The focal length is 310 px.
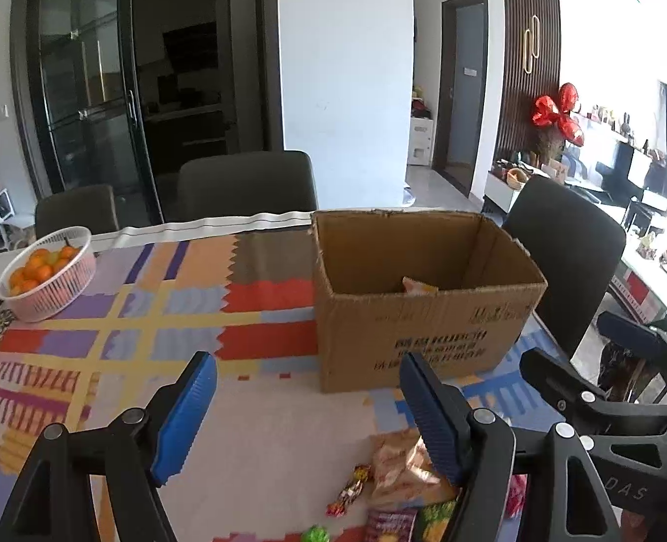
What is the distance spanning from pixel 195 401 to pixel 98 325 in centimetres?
44.2

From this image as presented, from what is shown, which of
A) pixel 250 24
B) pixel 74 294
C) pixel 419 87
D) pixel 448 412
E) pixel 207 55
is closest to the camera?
pixel 448 412

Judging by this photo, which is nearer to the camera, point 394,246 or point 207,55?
point 394,246

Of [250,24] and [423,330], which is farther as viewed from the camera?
[250,24]

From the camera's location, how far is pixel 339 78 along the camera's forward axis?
45.32 inches

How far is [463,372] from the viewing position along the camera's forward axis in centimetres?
33.6

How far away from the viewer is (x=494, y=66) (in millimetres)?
1860

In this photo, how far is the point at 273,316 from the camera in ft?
1.393

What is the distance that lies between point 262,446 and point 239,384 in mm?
86

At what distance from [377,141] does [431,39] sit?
2.738m

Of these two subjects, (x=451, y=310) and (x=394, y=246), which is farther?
(x=394, y=246)

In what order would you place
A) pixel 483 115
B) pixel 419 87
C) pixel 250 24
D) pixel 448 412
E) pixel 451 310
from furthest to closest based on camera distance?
pixel 419 87
pixel 483 115
pixel 250 24
pixel 451 310
pixel 448 412

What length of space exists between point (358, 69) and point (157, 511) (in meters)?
1.454

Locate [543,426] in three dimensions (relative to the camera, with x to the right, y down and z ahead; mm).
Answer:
(266, 187, 274)

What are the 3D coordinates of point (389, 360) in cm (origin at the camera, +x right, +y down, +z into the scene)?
(5.7, 8.9, 29.3)

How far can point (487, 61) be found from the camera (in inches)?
75.61

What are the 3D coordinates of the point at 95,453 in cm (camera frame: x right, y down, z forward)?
(-6.3, 4.9, 5.2)

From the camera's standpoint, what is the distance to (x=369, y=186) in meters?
1.494

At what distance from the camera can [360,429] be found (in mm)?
292

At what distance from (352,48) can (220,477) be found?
57.37 inches

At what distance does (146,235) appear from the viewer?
2.004ft

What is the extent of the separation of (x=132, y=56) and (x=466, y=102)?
3280 mm

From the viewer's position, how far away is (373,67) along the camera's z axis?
3.724 ft
